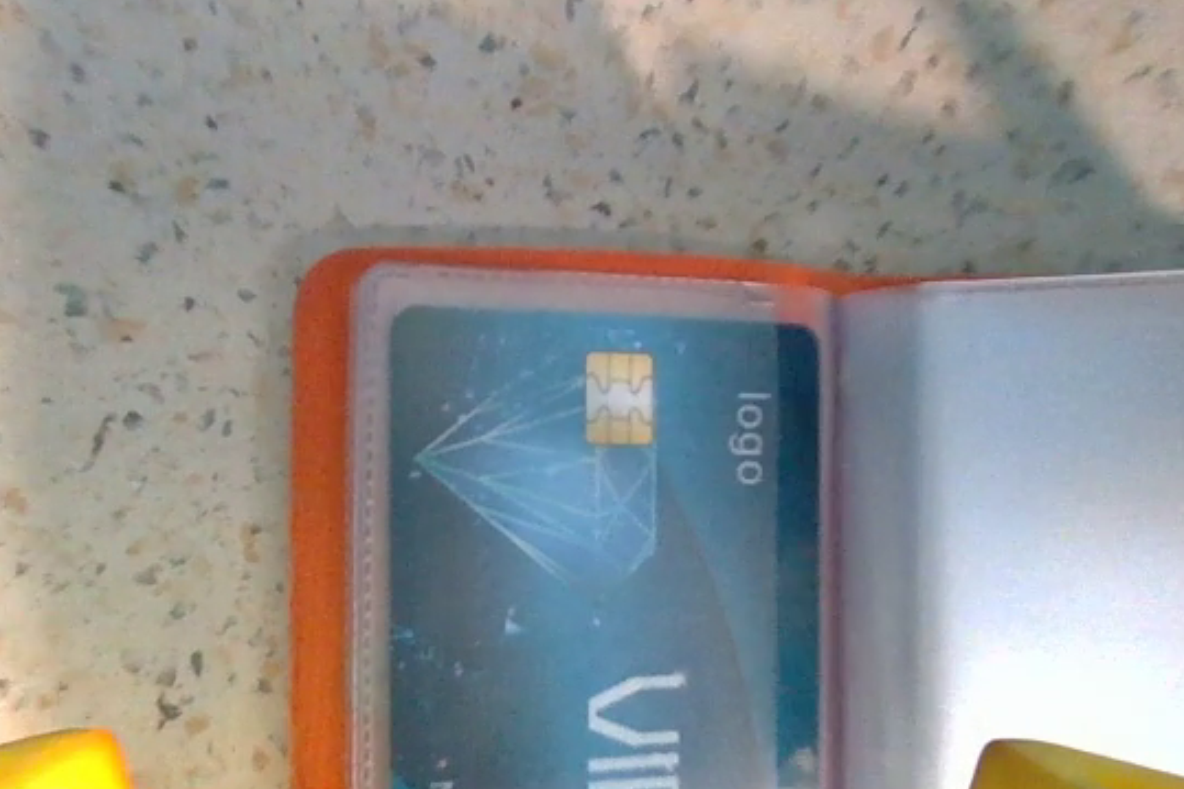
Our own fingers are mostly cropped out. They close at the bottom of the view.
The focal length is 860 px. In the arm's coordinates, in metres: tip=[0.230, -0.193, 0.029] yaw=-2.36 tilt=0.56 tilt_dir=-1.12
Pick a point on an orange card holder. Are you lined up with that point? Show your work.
Orange card holder: at (319, 603)
Going straight down, the gripper lands at: (536, 769)
Error right in the image ≈ -0.026 m
Error up in the image ≈ 0.018 m
Image right, in the arm's axes = (cos(yaw), sin(yaw)) = (cos(-2.36), sin(-2.36)) = (-0.710, -0.704)
Image up, in the arm's axes = (-sin(yaw), cos(yaw)) = (0.704, -0.710)
Move = error right × image right + error up × image up = -0.026 × (-0.710, -0.704) + 0.018 × (0.704, -0.710) = (0.031, 0.006) m
Goal = tip + move = (0.230, -0.193) + (0.031, 0.006) = (0.261, -0.187) m
Distance to move = √(0.031² + 0.006²) = 0.032 m
Lined up (within 0.02 m)? 0.032 ≥ 0.02, so no
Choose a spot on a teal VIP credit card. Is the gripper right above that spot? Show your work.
Teal VIP credit card: at (589, 647)
Going straight down, the gripper lands at: (536, 769)
Error right in the image ≈ 0.006 m
Error up in the image ≈ 0.014 m
Image right, in the arm's axes = (cos(yaw), sin(yaw)) = (cos(-2.36), sin(-2.36)) = (-0.710, -0.704)
Image up, in the arm's axes = (-sin(yaw), cos(yaw)) = (0.704, -0.710)
Move = error right × image right + error up × image up = 0.006 × (-0.710, -0.704) + 0.014 × (0.704, -0.710) = (0.006, -0.014) m
Goal = tip + move = (0.230, -0.193) + (0.006, -0.014) = (0.236, -0.207) m
Distance to move = √(0.006² + (-0.014)²) = 0.015 m
Lined up (within 0.02 m)? 0.015 < 0.02, so yes
